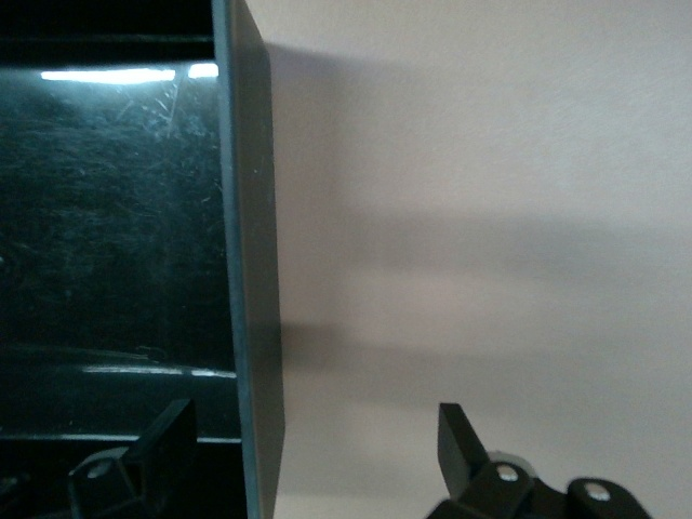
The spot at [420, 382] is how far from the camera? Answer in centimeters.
24.1cm
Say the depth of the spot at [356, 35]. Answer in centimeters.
19.6cm
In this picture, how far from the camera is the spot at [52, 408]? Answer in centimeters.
24.7cm
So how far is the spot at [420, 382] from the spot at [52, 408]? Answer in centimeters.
21.9cm
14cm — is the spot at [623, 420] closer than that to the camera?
nope
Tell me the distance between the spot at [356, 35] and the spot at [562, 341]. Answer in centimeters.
19.5cm
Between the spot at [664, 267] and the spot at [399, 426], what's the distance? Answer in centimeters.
17.1cm
